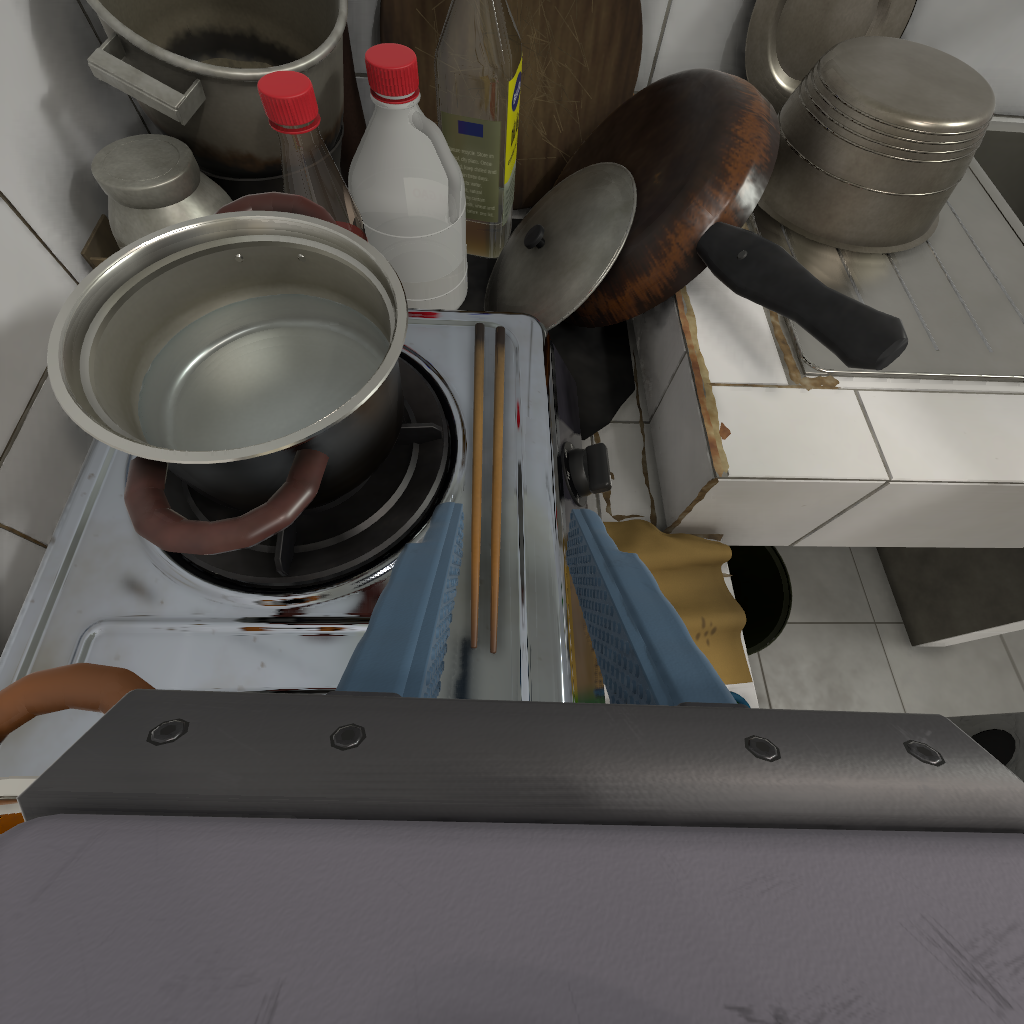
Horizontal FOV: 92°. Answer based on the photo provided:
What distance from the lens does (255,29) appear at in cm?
45.9

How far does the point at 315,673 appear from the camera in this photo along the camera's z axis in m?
0.29

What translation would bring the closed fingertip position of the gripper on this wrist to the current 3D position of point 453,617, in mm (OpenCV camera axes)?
(-39, 59, 107)

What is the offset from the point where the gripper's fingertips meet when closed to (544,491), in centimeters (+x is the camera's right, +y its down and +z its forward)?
(2.2, -2.4, 15.0)

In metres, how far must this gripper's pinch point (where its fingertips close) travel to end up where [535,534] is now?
0.14

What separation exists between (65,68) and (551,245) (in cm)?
40.5

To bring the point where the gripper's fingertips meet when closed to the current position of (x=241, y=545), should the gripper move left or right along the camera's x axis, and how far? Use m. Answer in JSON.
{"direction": "left", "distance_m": 0.126}

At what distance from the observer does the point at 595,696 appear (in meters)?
0.35

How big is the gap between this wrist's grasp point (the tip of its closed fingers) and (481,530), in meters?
0.14

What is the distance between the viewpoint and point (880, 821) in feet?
0.20

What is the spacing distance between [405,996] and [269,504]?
224 mm

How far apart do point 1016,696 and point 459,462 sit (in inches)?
57.10

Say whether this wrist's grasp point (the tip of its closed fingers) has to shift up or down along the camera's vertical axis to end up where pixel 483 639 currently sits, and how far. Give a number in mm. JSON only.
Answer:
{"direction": "down", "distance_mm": 72}

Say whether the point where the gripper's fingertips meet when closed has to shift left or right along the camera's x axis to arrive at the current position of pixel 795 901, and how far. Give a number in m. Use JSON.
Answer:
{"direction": "right", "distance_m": 0.027}

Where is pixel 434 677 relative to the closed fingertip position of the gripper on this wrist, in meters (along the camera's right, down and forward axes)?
(-0.020, 0.031, -0.092)

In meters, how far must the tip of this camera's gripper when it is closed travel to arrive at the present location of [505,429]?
0.19

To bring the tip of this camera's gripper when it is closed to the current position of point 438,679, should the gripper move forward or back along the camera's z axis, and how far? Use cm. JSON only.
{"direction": "back", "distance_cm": 8.8}

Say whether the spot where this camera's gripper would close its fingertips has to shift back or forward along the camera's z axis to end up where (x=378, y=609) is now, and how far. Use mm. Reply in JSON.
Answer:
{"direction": "back", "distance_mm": 89}

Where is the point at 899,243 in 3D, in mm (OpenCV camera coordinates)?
(378, -262, 478)

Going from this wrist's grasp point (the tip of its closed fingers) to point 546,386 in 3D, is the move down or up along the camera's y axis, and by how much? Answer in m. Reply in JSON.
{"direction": "up", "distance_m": 0.112}
